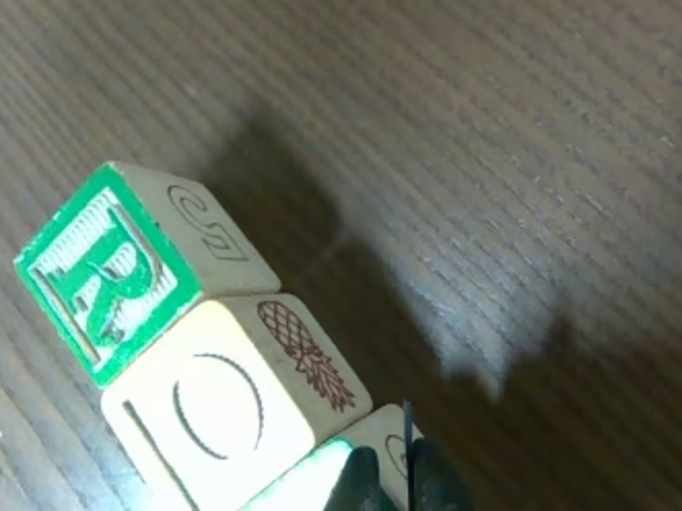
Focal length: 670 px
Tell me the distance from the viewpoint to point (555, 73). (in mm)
approximately 121 mm
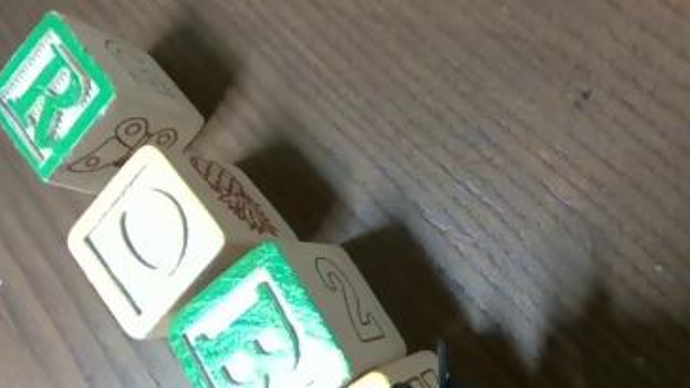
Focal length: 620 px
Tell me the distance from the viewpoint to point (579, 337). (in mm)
approximately 117 mm
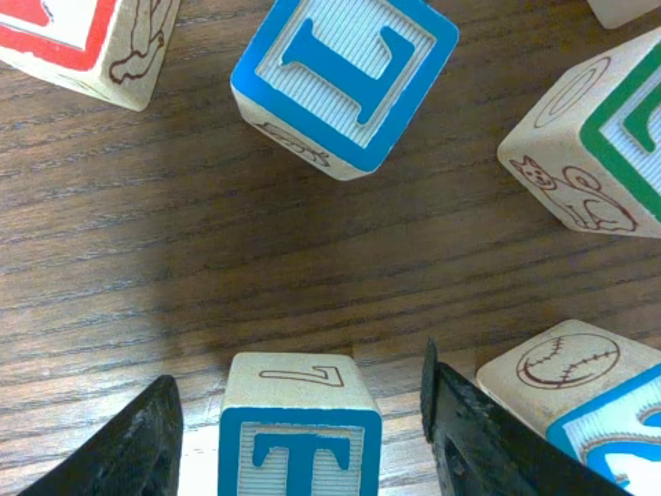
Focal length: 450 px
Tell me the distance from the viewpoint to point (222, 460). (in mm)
approximately 79 mm
